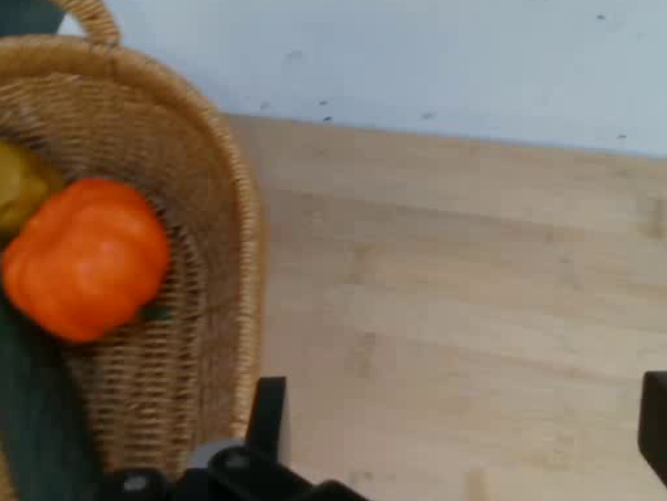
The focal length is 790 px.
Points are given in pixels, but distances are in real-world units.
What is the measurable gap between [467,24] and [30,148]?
270 millimetres

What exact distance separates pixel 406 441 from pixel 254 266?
0.378 feet

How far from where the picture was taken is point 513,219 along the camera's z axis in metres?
0.41

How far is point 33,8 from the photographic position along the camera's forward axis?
53.2cm

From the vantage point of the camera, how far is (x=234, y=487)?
0.396 feet

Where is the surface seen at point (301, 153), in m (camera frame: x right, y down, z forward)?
(-0.018, -0.055, 0.451)

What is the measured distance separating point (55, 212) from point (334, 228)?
14.3 centimetres

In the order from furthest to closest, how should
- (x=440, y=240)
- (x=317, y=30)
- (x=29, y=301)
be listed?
(x=317, y=30) → (x=440, y=240) → (x=29, y=301)

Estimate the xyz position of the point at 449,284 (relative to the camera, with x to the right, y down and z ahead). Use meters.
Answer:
(0.059, 0.017, 0.406)

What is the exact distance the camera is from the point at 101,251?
1.173 ft

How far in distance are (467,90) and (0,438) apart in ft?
1.01

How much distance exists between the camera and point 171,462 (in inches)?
14.99

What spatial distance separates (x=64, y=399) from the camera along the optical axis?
1.171ft

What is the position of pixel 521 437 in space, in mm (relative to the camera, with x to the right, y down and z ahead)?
(87, 87, 371)

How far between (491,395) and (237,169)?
161 mm

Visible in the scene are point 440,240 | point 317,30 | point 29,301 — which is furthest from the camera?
point 317,30

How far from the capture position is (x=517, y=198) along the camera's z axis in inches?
16.49

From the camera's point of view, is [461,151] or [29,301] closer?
[29,301]

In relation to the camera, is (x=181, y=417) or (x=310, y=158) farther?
(x=310, y=158)

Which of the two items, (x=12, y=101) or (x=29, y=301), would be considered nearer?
(x=29, y=301)

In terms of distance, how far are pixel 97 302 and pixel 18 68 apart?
0.520 ft

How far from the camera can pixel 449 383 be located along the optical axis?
0.39m

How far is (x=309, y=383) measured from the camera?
1.297 ft
